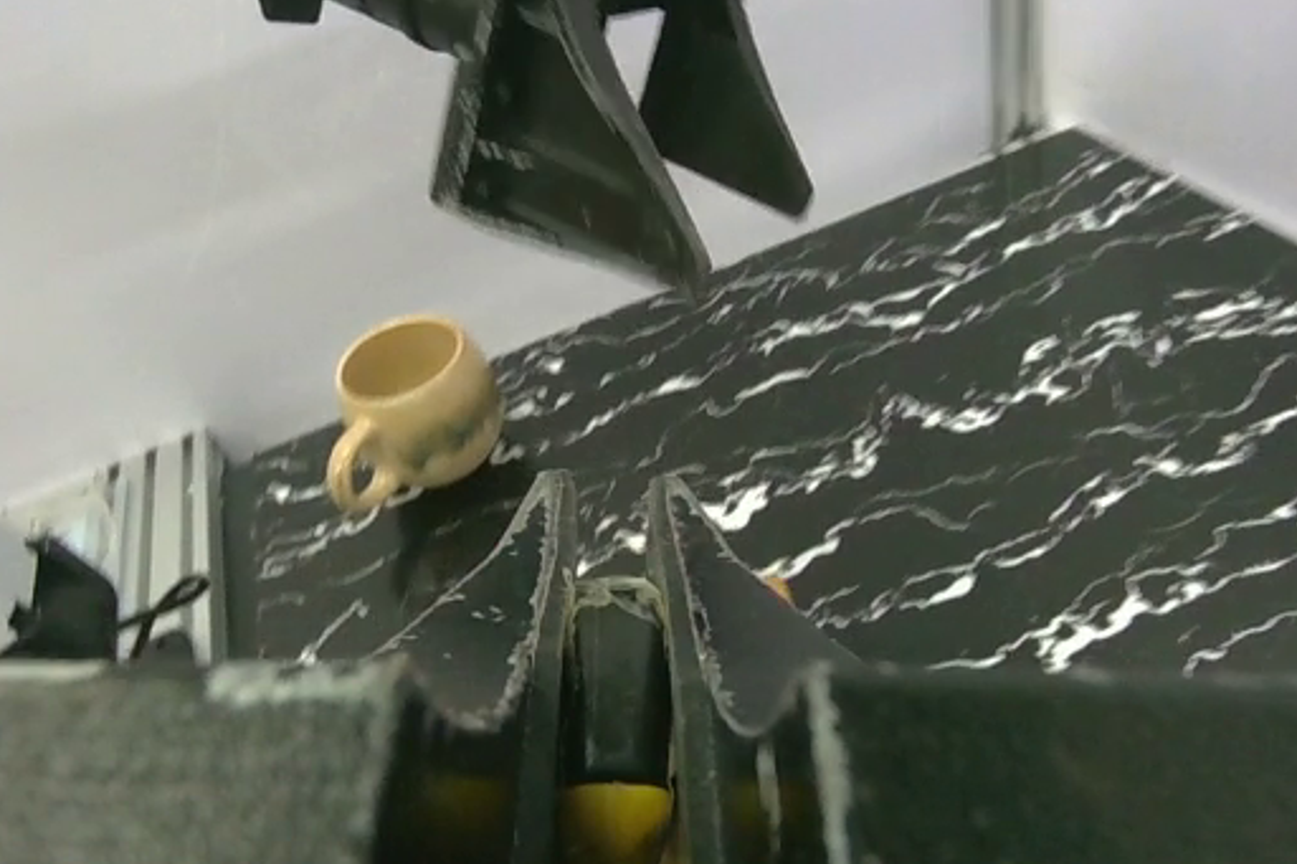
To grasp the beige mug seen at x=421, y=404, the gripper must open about 0.10 m.
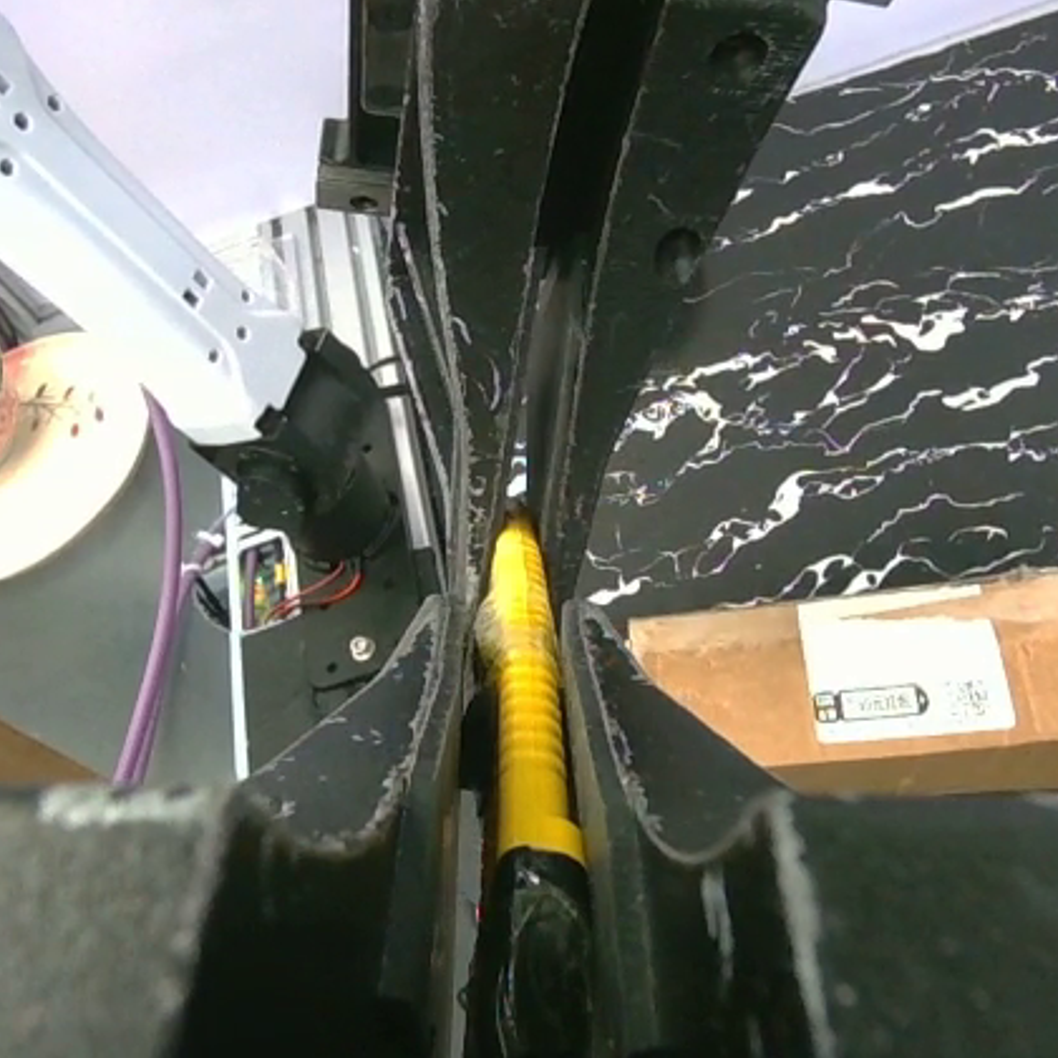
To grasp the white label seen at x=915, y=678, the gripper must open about 0.08 m.
